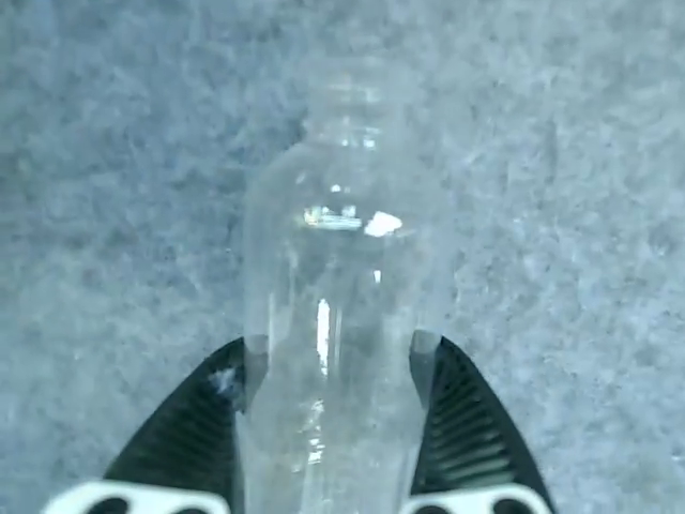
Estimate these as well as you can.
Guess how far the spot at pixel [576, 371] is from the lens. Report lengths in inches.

5.5 in

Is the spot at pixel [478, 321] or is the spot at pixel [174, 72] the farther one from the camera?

the spot at pixel [478, 321]

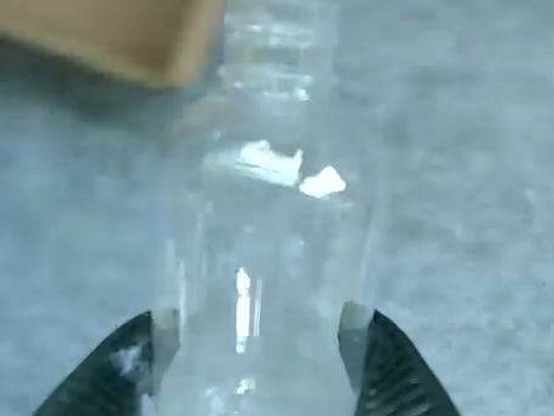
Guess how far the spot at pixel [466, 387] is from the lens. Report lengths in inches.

9.6 in

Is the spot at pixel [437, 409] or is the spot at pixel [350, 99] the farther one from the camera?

the spot at pixel [350, 99]

